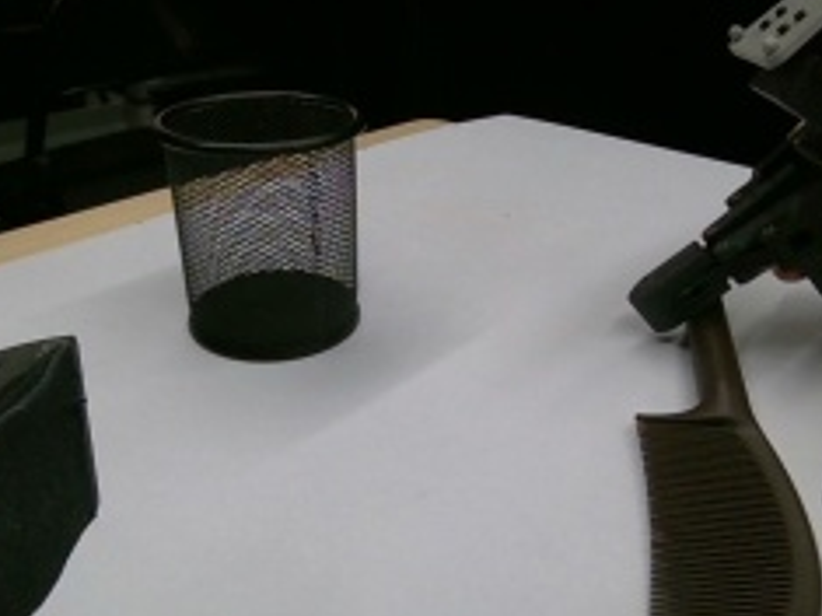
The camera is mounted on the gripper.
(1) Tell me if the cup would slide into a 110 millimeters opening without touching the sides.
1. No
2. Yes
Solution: 2
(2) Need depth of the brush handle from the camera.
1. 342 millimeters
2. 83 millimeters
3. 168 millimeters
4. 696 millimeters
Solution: 1
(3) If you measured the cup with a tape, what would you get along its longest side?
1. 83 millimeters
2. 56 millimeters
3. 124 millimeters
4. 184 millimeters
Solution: 3
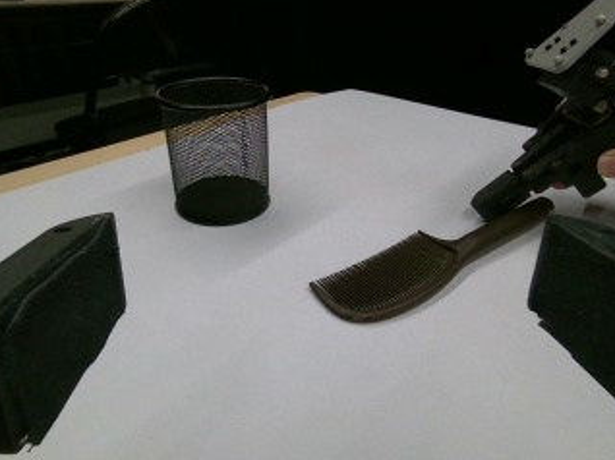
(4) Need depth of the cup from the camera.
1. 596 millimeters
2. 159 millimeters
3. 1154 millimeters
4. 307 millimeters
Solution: 4
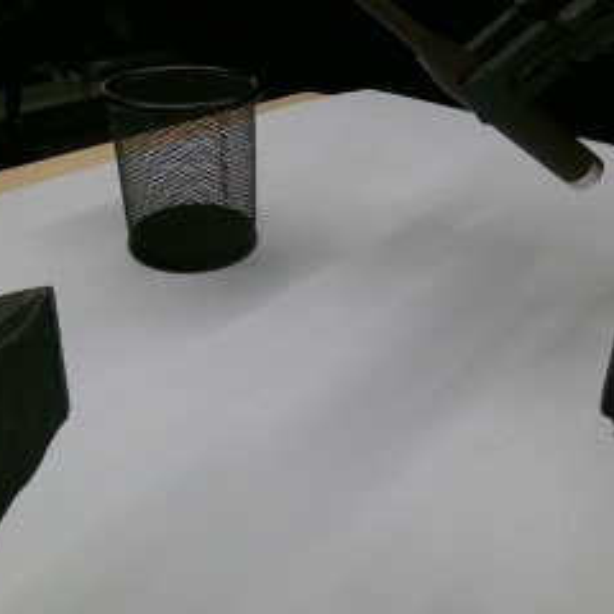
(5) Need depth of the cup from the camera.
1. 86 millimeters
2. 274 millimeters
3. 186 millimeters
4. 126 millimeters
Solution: 2
